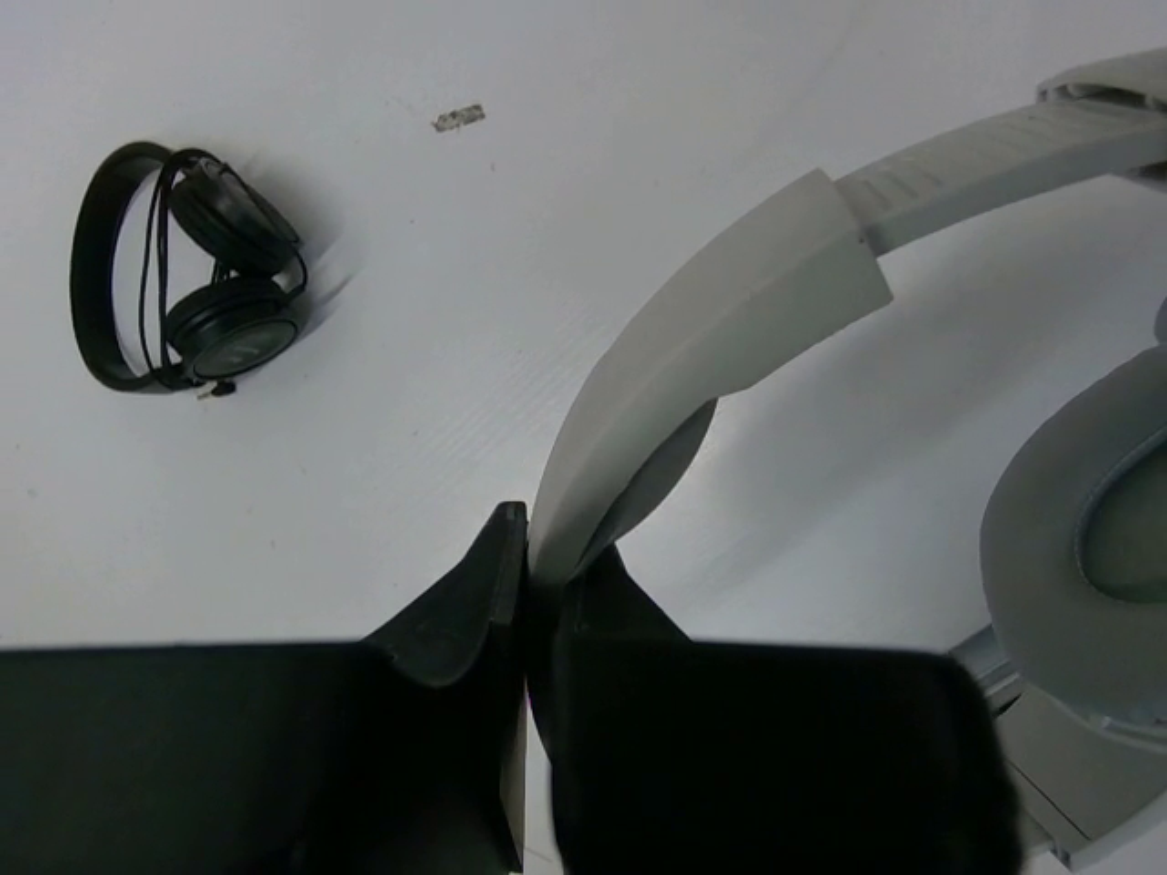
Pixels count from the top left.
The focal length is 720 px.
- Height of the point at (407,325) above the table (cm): 0.0
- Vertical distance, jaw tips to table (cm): 23.8
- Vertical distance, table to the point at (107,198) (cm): 1.7
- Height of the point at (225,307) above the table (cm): 5.6
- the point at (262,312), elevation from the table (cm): 4.4
